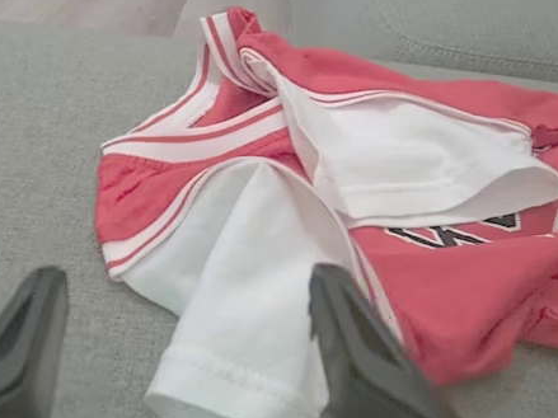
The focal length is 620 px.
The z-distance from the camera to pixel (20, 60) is 38 cm.
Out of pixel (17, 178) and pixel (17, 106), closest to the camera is pixel (17, 178).
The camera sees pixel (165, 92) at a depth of 36 cm.
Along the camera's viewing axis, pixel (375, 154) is 30 cm out.
